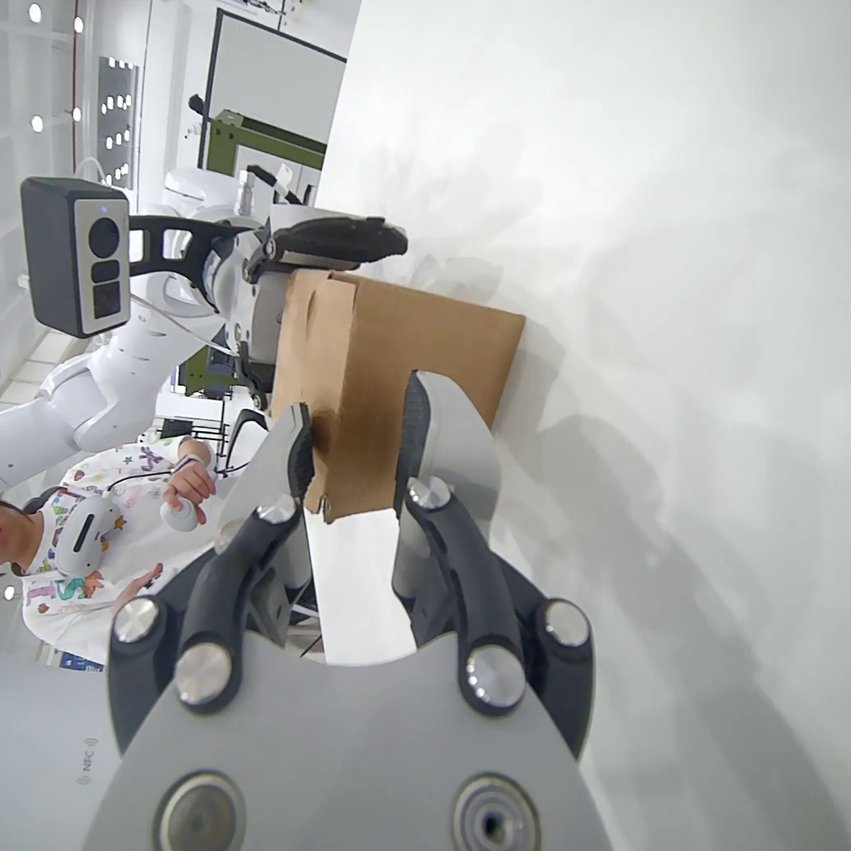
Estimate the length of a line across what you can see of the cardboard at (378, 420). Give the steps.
True size ≈ 8.0 cm
Opposite edges: (356, 512), (410, 288)
Size in pixels = √((410 - 356)² + (512 - 288)²) = 230 px
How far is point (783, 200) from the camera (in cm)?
7.7
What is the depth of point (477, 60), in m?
0.20
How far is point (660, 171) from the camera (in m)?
0.10
